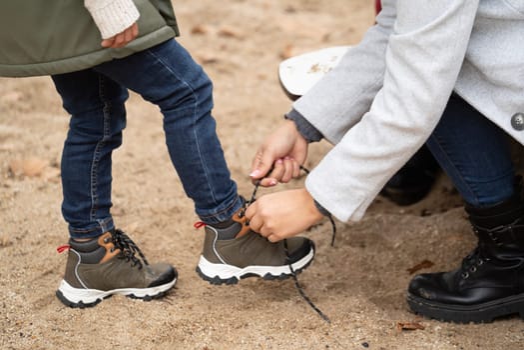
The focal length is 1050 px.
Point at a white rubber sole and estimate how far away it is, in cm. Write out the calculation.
Position in the image: (100, 295)
Opposite edges: (58, 296), (172, 287)
Apparent size = √((172 - 58)² + (296 - 287)²) = 114 px
Real size ≈ 18.8 cm
Depth = focal length × real size / apparent size = 1050 × 18.8 / 114 = 173.2 cm
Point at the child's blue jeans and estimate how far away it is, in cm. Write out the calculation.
Position in the image: (108, 124)
Opposite edges: (62, 156), (212, 116)
Apparent size = √((212 - 62)² + (156 - 116)²) = 155 px
Real size ≈ 24.4 cm
Depth = focal length × real size / apparent size = 1050 × 24.4 / 155 = 165.3 cm
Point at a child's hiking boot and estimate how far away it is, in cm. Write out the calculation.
Position in the image: (111, 272)
Opposite edges: (66, 271), (176, 272)
Apparent size = √((176 - 66)² + (272 - 271)²) = 110 px
Real size ≈ 18.1 cm
Depth = focal length × real size / apparent size = 1050 × 18.1 / 110 = 172.8 cm
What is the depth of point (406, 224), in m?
1.997
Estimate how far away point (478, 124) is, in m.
1.621
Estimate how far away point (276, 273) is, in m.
1.746
